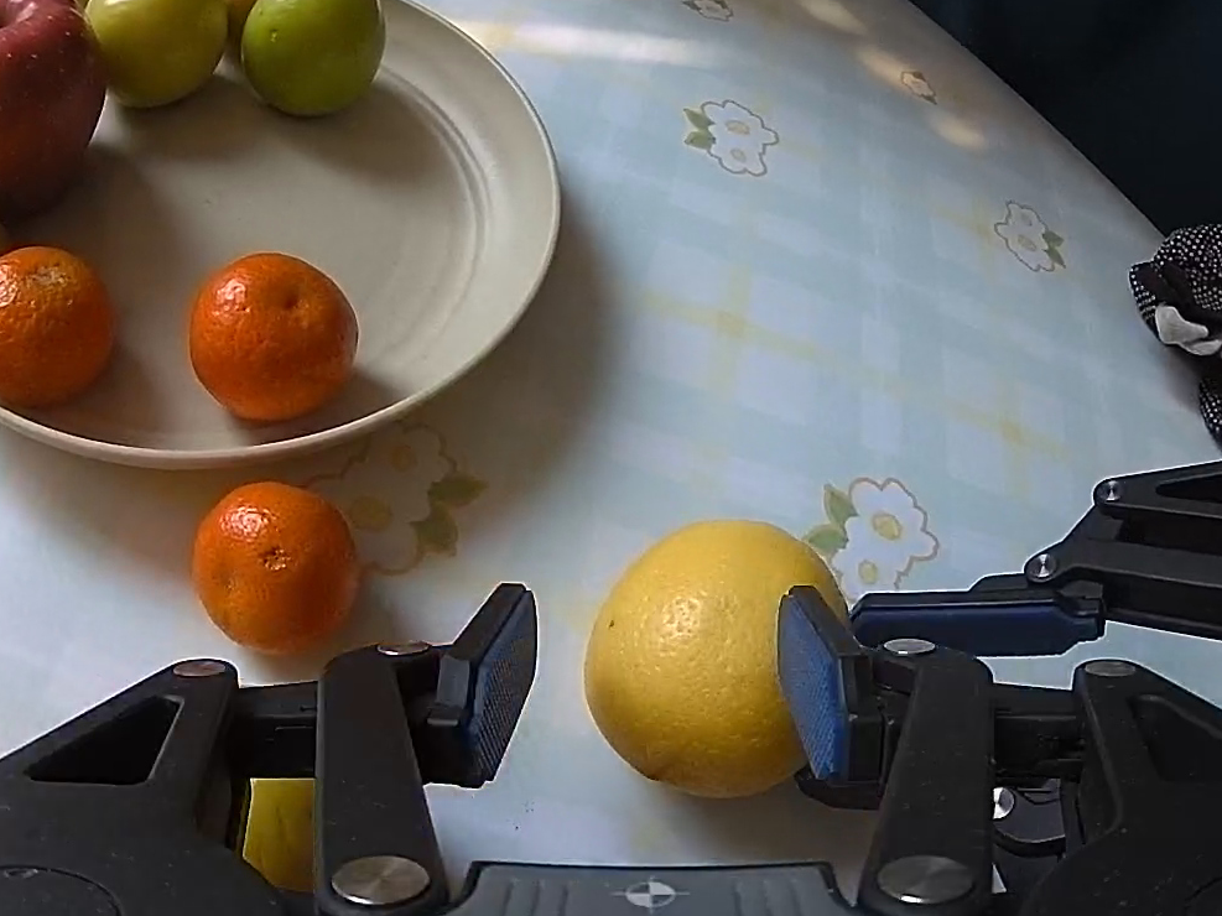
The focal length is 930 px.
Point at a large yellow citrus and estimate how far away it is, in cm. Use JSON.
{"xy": [686, 698], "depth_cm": 15.1}
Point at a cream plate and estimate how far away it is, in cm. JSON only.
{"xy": [419, 196], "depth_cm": 26.7}
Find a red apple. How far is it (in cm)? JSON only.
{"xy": [5, 73], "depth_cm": 17.1}
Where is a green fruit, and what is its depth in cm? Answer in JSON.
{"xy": [315, 34], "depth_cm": 24.2}
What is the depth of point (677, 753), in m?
0.15
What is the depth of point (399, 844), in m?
0.06
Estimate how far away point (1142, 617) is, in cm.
18.6
